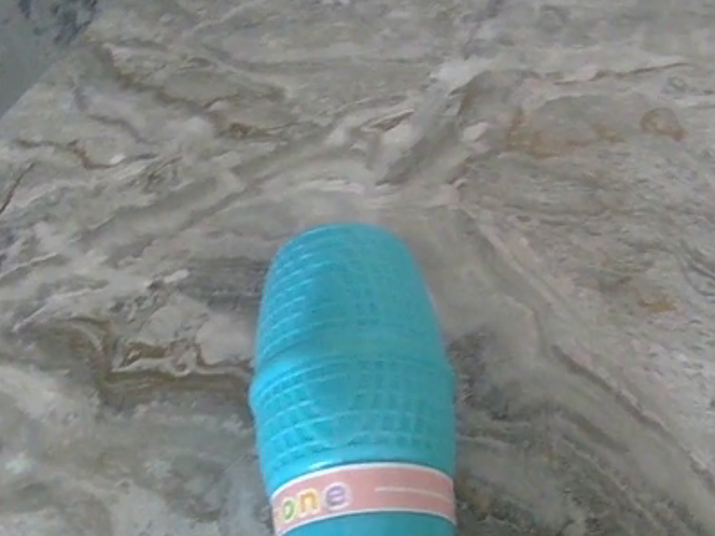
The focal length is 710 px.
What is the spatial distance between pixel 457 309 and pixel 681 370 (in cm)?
6.0

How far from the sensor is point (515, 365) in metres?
0.19

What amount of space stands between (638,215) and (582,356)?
0.05 m

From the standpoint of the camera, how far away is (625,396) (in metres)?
0.18

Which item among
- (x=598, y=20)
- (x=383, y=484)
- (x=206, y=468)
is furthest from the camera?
(x=598, y=20)

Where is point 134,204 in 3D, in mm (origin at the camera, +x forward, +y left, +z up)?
(238, 75, 21)

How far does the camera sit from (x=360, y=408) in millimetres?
135

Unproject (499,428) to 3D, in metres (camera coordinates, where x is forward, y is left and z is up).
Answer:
(0.175, -0.035, -0.040)

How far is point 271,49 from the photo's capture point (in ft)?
0.94

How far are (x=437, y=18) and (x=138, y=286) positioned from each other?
0.529 feet

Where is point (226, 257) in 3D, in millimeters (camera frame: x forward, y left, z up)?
(219, 40, 3)

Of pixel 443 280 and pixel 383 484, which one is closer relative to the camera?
pixel 383 484

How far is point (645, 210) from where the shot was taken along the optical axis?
0.707ft

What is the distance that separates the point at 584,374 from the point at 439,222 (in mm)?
65

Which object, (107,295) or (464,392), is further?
(107,295)

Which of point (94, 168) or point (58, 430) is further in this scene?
point (94, 168)

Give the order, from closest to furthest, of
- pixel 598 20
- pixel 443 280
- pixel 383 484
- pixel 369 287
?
pixel 383 484, pixel 369 287, pixel 443 280, pixel 598 20

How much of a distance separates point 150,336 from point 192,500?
0.175 ft

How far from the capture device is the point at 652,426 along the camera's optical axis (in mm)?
171

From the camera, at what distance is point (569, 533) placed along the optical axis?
6.16 inches

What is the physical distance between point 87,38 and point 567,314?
23.2 cm

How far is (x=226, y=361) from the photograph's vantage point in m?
0.20

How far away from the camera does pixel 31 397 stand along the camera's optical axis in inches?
7.59
